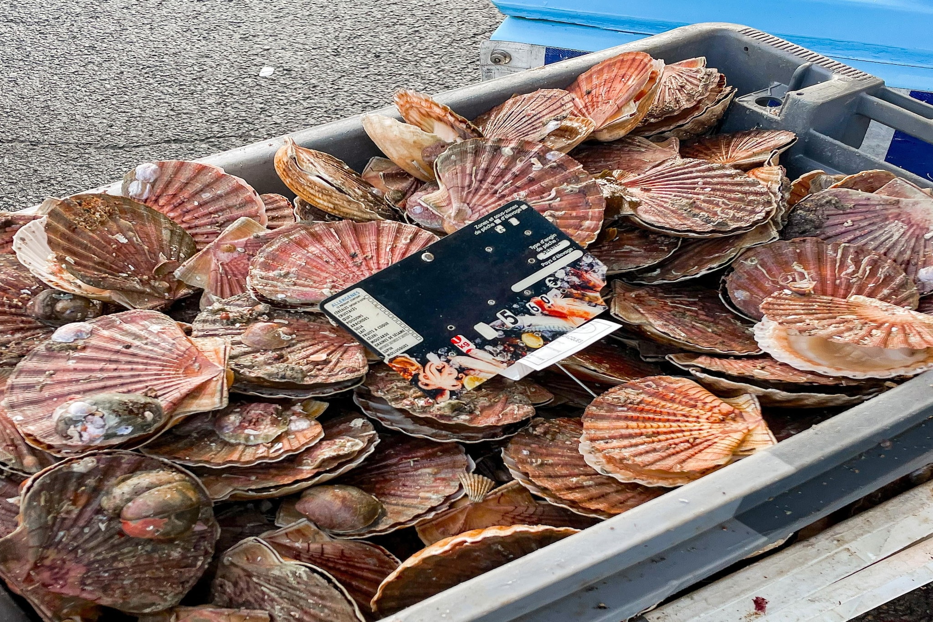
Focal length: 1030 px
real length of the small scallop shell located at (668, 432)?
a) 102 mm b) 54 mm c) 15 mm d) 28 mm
a
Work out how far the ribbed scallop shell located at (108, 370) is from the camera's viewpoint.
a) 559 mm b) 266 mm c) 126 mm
a
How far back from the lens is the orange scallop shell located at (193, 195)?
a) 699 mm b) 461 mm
a
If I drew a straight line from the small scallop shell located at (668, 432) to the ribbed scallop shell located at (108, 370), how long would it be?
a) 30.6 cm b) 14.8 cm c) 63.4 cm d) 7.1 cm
a
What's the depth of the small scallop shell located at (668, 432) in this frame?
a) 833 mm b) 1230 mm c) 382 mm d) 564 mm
d
